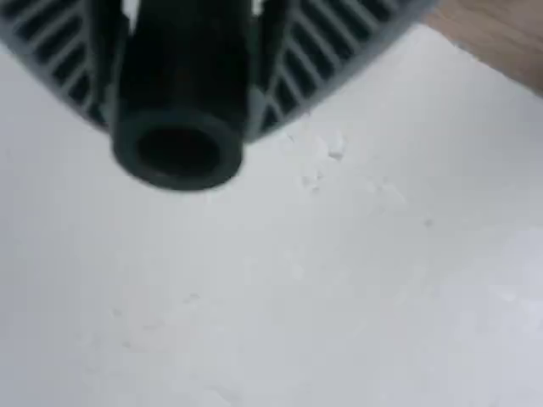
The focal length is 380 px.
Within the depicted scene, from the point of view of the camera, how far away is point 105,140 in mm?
270

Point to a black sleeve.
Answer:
[179, 148]
